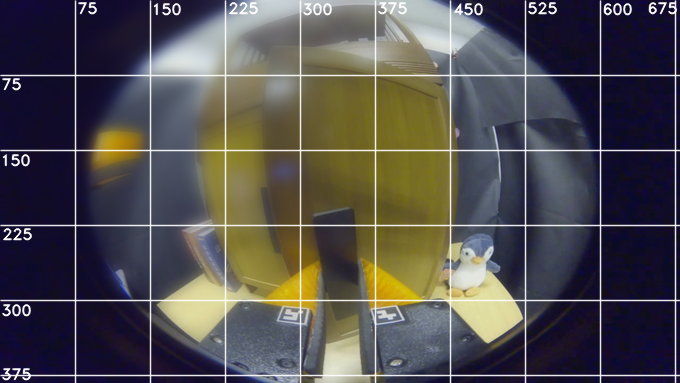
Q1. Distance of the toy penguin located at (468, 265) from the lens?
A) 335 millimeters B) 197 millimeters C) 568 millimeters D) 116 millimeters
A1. A) 335 millimeters

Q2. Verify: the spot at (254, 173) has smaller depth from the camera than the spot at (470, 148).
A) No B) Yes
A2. B) Yes

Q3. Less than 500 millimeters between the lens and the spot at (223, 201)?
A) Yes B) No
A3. A) Yes

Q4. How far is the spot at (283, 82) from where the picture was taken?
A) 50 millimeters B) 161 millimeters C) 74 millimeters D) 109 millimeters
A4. D) 109 millimeters

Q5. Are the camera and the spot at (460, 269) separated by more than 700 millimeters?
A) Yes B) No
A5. B) No

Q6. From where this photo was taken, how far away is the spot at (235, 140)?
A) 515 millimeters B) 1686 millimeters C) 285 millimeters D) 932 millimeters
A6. C) 285 millimeters

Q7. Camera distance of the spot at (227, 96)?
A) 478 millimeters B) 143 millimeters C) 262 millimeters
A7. C) 262 millimeters

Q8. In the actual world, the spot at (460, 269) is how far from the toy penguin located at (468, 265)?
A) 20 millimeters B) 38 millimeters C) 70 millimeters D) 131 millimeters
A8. B) 38 millimeters

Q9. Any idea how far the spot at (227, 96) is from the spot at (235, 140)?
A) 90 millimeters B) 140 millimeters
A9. B) 140 millimeters

